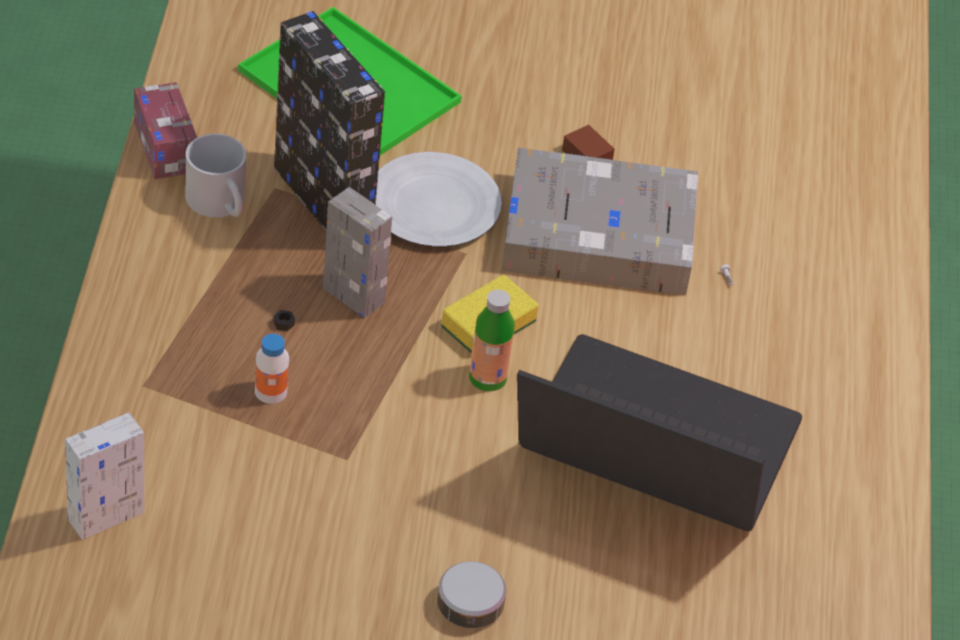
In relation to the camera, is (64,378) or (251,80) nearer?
(64,378)

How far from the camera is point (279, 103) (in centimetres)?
377.5

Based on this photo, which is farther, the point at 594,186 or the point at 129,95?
the point at 129,95

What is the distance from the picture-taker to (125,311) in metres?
3.658

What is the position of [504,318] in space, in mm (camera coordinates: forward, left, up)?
(3531, -32, 2)

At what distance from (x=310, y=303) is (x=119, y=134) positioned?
1.605m

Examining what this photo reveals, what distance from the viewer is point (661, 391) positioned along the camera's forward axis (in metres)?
3.628

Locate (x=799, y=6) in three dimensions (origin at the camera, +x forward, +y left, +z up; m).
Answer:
(4.235, -0.505, 0.496)

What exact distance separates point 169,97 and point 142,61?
4.981 feet

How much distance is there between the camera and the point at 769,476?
11.616 feet

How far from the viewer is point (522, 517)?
347.1 centimetres

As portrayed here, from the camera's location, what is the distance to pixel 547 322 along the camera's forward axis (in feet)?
12.185

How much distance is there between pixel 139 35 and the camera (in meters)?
5.400

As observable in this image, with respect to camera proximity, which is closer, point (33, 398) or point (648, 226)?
point (648, 226)

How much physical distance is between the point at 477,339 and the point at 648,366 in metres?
0.256

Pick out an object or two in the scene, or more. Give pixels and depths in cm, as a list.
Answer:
- box [325,117]: 366.1 cm
- bottle [272,370]: 351.9 cm

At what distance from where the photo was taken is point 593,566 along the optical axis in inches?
134.88

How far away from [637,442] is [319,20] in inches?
30.03
